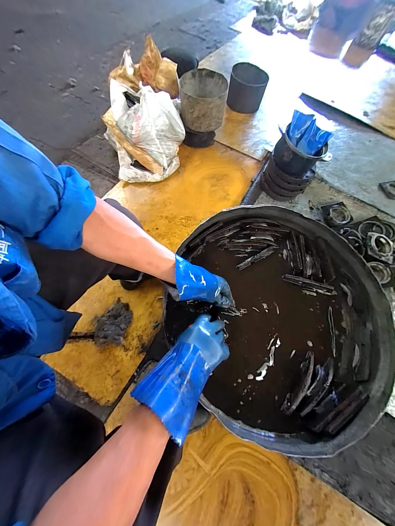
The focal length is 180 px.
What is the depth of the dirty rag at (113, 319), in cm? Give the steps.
Endpoints: (120, 298), (98, 346)
True span ~ 22.0 cm
Span in pixels = sqrt((120 - 98)**2 + (346 - 298)**2) = 53 px
Distance from the camera = focal length * true span / span in pixels = 180 * 22.0 / 53 = 74.7 cm
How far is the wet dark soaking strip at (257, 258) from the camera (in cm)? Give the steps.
Endpoints: (238, 269), (278, 247)
True span ~ 14.2 cm
Span in pixels = sqrt((278 - 238)**2 + (269 - 247)**2) = 46 px
Distance from the camera = focal length * true span / span in pixels = 180 * 14.2 / 46 = 55.6 cm
